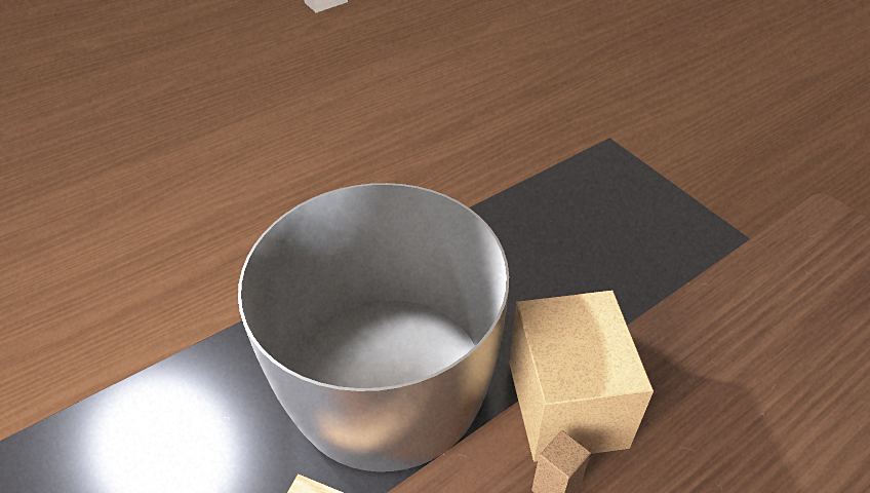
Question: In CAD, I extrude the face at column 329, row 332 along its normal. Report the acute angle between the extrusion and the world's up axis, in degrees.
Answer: 0

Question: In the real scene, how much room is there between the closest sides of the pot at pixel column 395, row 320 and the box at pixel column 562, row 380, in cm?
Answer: 1.1

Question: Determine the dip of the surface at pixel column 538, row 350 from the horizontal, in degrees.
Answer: 0

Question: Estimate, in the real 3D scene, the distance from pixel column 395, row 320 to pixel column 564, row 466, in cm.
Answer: 18.5

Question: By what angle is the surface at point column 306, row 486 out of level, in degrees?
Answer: 0

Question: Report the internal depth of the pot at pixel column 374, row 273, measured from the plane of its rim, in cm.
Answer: 11.6

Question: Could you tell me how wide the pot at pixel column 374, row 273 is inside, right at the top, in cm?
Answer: 16.1

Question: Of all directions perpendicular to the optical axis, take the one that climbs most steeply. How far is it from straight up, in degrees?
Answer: 47

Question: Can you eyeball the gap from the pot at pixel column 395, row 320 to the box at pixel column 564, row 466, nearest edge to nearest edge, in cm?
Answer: 5.0

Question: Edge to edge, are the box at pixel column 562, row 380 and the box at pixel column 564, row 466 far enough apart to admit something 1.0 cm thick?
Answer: Nope

